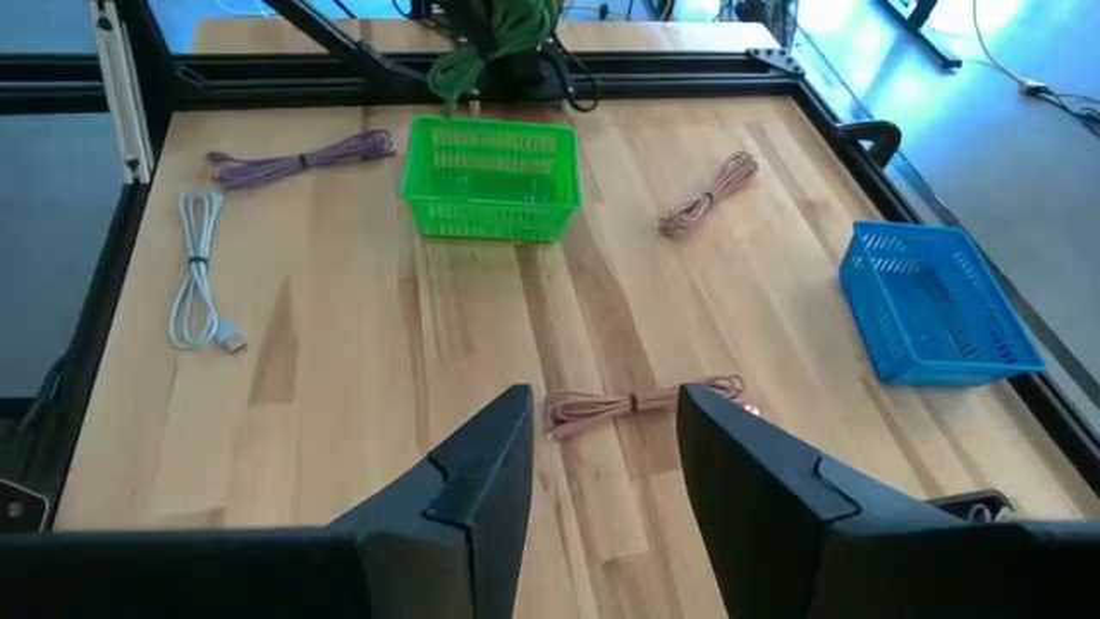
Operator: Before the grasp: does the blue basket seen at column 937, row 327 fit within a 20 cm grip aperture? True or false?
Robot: true
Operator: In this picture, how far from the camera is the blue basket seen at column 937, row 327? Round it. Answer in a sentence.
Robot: The distance from the camera to the blue basket seen at column 937, row 327 comes out to 51 cm.
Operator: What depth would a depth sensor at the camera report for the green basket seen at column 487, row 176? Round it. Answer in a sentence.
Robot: Seen from the camera, the green basket seen at column 487, row 176 lies at a depth of 56 cm.
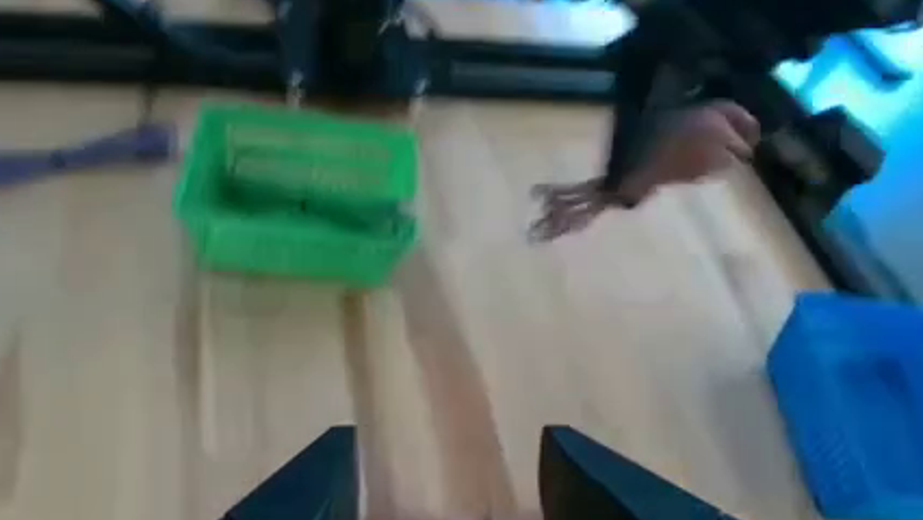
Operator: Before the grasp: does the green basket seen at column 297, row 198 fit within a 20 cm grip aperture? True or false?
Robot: true
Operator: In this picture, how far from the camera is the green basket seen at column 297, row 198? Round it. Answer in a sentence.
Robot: The distance from the camera to the green basket seen at column 297, row 198 comes out to 48 cm.
